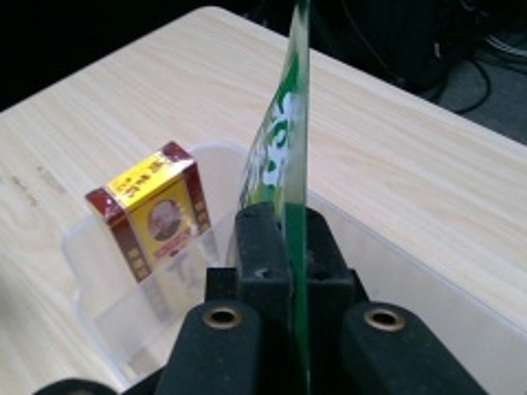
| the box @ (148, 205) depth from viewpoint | 25.4 centimeters |
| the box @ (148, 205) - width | 5.7 centimeters |
